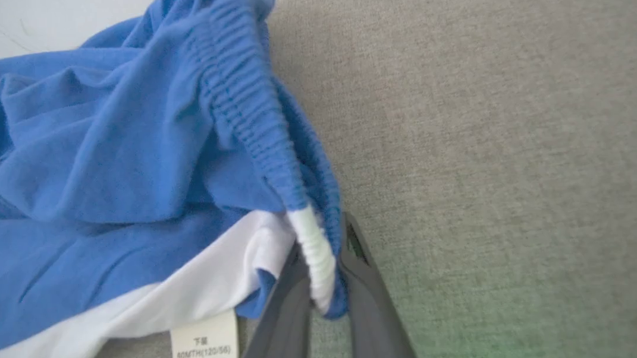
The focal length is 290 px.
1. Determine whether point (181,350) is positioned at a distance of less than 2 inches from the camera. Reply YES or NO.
NO
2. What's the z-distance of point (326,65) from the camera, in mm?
approx. 151 millimetres
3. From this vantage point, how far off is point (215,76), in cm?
approx. 8.5 centimetres
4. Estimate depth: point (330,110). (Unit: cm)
approx. 13.4 centimetres
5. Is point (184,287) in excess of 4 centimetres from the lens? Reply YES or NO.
YES
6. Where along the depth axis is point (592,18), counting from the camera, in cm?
approx. 12.3 centimetres
